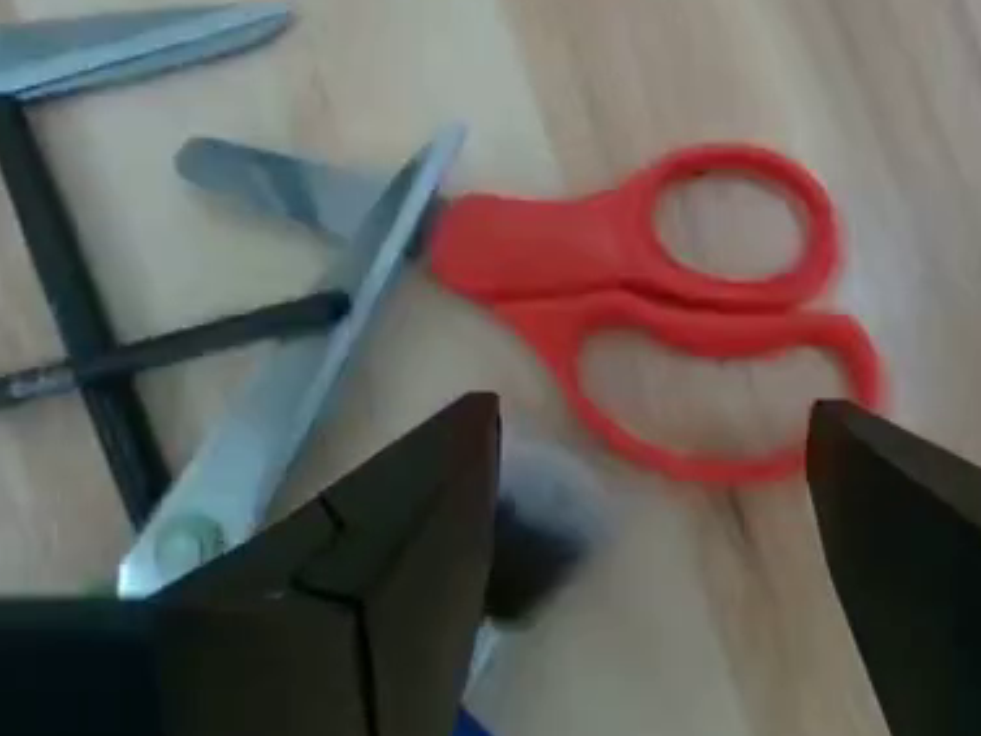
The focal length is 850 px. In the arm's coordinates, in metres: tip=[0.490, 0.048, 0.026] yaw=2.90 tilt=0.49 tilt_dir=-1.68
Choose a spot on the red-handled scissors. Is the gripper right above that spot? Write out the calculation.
Red-handled scissors: at (657, 297)
Where the gripper would land: (654, 423)
Offset right in the image ≈ 0.001 m
Offset up in the image ≈ 0.021 m
Image right, in the arm's axes = (cos(yaw), sin(yaw)) = (cos(2.90), sin(2.90)) = (-0.971, 0.239)
Image up, in the arm's axes = (-sin(yaw), cos(yaw)) = (-0.239, -0.971)
Move = offset right × image right + offset up × image up = 0.001 × (-0.971, 0.239) + 0.021 × (-0.239, -0.971) = (-0.006, -0.020) m
Goal = tip + move = (0.490, 0.048) + (-0.006, -0.020) = (0.484, 0.028) m
Length of the move = √((-0.006)² + (-0.020)²) = 0.021 m
Lined up (within 0.02 m)? 0.021 ≥ 0.02, so no
